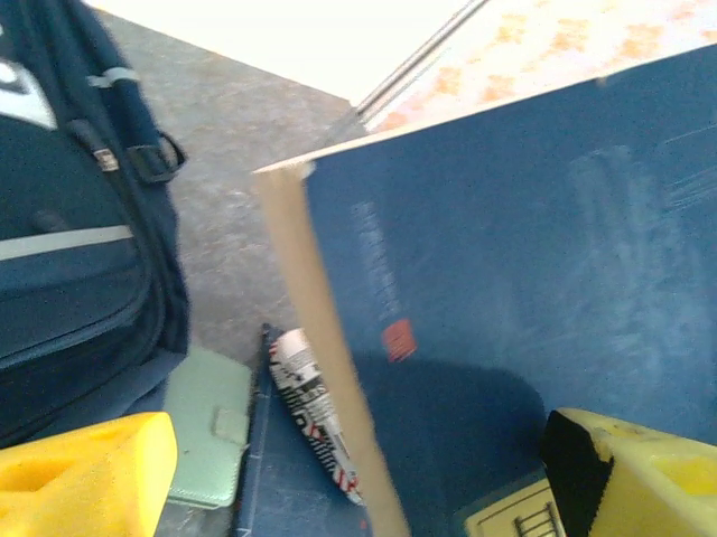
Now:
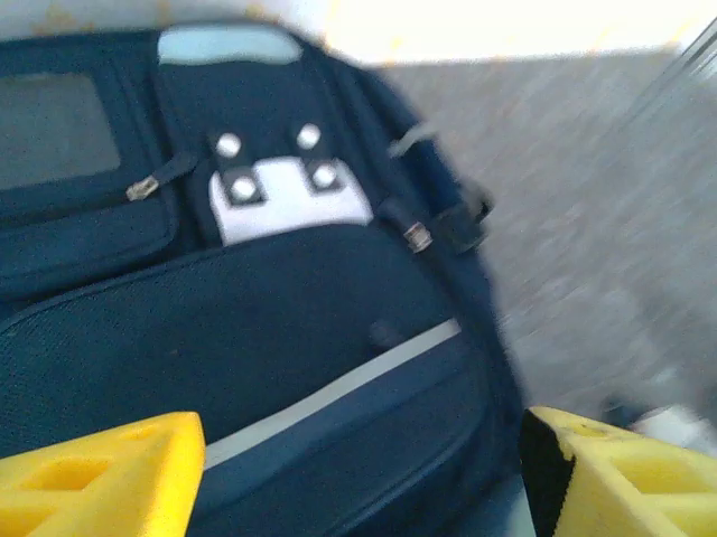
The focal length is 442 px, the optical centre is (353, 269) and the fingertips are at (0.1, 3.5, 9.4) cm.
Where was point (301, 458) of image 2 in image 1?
out of view
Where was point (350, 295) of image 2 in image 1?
[16, 180]
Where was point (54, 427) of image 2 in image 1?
out of view
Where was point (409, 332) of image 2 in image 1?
[79, 225]
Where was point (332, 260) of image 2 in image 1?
[5, 146]
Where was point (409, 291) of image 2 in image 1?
[86, 193]
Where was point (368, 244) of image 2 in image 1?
[48, 146]
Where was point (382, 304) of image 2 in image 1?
[55, 198]
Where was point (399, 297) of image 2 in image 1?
[74, 194]
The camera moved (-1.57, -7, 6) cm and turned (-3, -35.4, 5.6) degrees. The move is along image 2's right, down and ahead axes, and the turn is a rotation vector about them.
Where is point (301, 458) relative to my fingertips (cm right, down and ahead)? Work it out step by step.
Same point in image 1: out of view, so can't triangulate
Estimated depth ≈ 20.6 cm
Right of the camera = (x − centre x) × depth ÷ focal length = (301 − 353) × 20.6 ÷ 442 = -2.4 cm
Down from the camera = (y − centre y) × depth ÷ focal length = (458 − 269) × 20.6 ÷ 442 = 8.8 cm
Offset = (right, down, depth) − fingertips = (-2.4, 8.8, 20.6) − (0.1, 3.5, 9.4) = (-2.5, 5.3, 11.2) cm
If I closed now, would that point be between the fingertips? no
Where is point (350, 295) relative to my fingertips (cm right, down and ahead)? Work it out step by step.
Same point in image 1: (16, 180)
Lens distortion: small
With the camera's turn undone = (16, 180) rotated by (3, 35.4, -5.6) degrees = (330, 191)
Disparity in y = 191 − 295 = -104 px
Pixels from centre = 191 − 269 = -78 px
Depth = (focal length × move down − pixels from centre × move ahead) ÷ disparity = (442 × (-7) − (-78) × 6) ÷ (-104) = (-3094 − (-468)) ÷ (-104) = -2626 ÷ (-104) = 25.2 cm
Right of the camera = (x − centre x) × depth ÷ focal length = (350 − 353) × 25.2 ÷ 442 = -0.2 cm
Down from the camera = (y − centre y) × depth ÷ focal length = (295 − 269) × 25.2 ÷ 442 = 1.5 cm
Offset = (right, down, depth) − fingertips = (-0.2, 1.5, 25.2) − (0.1, 3.5, 9.4) = (-0.3, -2.0, 15.8) cm
If I closed now, would that point be between the fingertips? no
